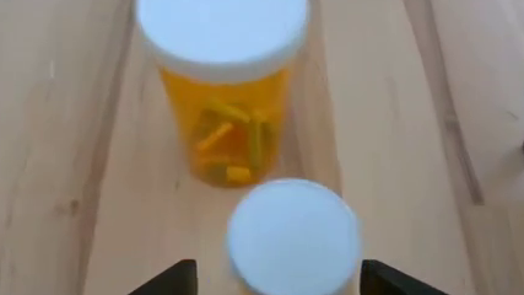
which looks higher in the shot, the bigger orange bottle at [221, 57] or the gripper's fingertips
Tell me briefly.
In the shot, the bigger orange bottle at [221, 57] appears higher than the gripper's fingertips.
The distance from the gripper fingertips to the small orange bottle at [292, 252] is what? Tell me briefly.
Estimated at 3.4 cm.
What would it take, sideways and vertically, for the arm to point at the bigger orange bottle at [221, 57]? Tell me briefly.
Correction is 1.7 cm left and 5.6 cm up.
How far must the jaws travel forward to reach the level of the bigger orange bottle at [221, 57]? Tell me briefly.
The bigger orange bottle at [221, 57]: 0.7 cm.
